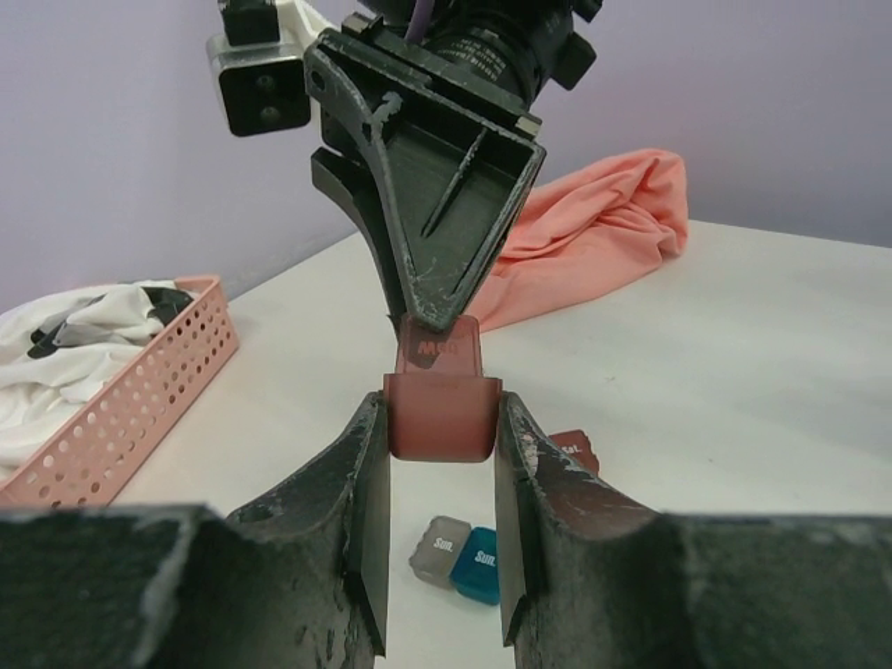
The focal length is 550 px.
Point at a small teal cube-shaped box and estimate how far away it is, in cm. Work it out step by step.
Location: (475, 572)
Edge pixels: (474, 528), (474, 598)
Size in the image = 598 - 528 = 70 px
Physical size ≈ 4.0 cm
Distance = focal length · physical size / size in the image = 550 · 4.0 / 70 = 31.4 cm
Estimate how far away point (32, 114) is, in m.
0.55
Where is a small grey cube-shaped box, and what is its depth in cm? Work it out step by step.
Location: (435, 556)
Edge pixels: (428, 581), (449, 518)
Size in the image = √((449 - 428)² + (581 - 518)²) = 66 px
Physical size ≈ 4.0 cm
Distance = focal length · physical size / size in the image = 550 · 4.0 / 66 = 33.3 cm
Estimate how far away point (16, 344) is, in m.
0.50
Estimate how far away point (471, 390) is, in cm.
13.0
